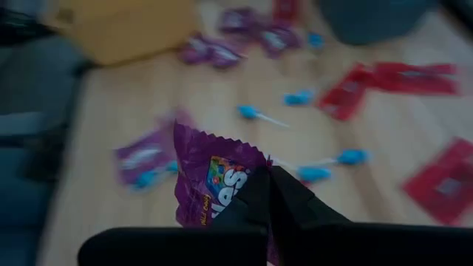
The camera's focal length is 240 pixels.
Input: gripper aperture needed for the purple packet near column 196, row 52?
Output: roughly 6.5cm
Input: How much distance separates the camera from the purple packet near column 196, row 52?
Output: roughly 47.9cm
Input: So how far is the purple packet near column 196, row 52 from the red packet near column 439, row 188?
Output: roughly 44.4cm
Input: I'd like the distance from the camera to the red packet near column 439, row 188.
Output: roughly 28.9cm
